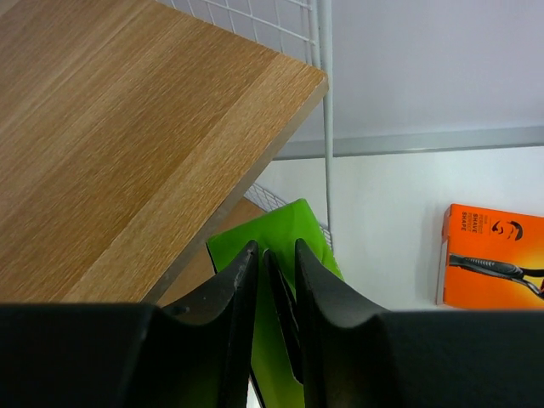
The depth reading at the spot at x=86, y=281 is 100 mm.
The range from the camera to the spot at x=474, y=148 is 373 mm.
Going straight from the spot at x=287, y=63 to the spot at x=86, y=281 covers 100 mm.
